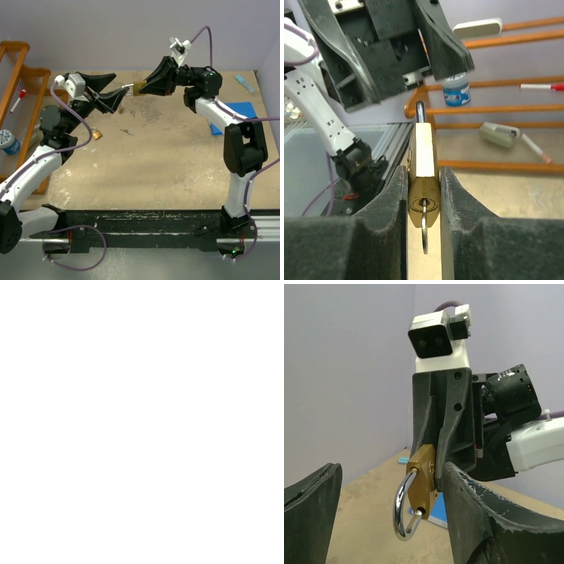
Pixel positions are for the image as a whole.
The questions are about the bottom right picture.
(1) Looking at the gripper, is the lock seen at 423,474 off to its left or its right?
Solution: right
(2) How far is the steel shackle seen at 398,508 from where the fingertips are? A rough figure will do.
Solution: 3 cm
